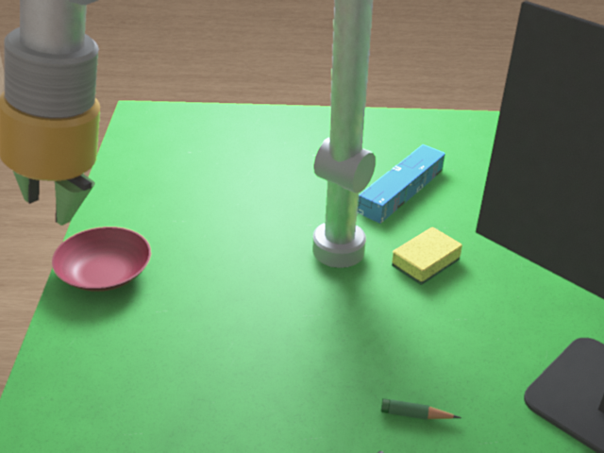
The bowl at (x=101, y=258) or the marker at (x=413, y=410): which one is farther away from the camera? Reply in plain English.
Answer: The more distant is the bowl.
Which is closer to the camera if you compare the point at (x=335, y=360) and the box at (x=400, y=183)? Reply in plain English.
Answer: The point at (x=335, y=360) is the nearer one.
Report the depth value at the sponge at (x=427, y=256). Reply in plain English.
Answer: Approximately 120.0 centimeters.
Checking: how far is the point at (x=38, y=295) from my camera right now? Reply in plain English.
Answer: It's roughly 209.9 centimeters from the lens.
The point at (x=378, y=222) or the point at (x=565, y=43): which one is nearer the camera? Reply in plain English.
Answer: The point at (x=565, y=43) is in front.
Tell me how far into the scene the point at (x=40, y=265) sits, measured from the camera. Reply in plain English.
Answer: The depth is 219.7 centimeters.
